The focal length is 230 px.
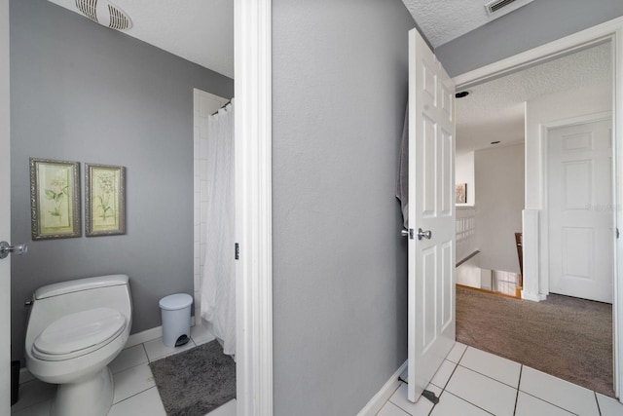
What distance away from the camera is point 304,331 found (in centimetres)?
90

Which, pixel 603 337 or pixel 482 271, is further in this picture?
pixel 482 271

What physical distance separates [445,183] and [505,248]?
14.6 feet

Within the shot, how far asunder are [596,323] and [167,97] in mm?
4318

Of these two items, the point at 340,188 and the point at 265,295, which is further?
the point at 340,188

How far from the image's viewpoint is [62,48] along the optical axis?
1.59 meters

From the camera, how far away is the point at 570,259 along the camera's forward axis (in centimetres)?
272

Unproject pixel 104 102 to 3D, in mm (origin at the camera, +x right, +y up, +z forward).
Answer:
(-1542, 784, 1742)

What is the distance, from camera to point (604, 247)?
2533 mm

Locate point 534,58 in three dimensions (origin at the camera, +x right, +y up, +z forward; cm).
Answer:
(143, 95, 149)

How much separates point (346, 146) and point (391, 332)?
3.79 ft

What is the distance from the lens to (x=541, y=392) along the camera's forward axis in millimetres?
1387

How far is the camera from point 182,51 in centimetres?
203

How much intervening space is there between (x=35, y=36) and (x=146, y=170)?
993 millimetres

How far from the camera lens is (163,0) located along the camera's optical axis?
5.00 ft

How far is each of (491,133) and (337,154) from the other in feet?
14.2

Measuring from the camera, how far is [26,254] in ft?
4.87

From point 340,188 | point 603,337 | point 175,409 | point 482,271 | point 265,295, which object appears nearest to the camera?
point 265,295

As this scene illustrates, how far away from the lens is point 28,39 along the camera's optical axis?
148 centimetres

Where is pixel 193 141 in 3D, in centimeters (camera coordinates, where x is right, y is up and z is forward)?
(-111, 62, 219)

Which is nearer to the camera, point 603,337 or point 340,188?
point 340,188

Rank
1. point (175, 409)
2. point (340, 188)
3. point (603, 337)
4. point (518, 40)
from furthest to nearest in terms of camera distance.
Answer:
point (603, 337) → point (518, 40) → point (175, 409) → point (340, 188)

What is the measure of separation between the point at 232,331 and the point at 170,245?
956 millimetres
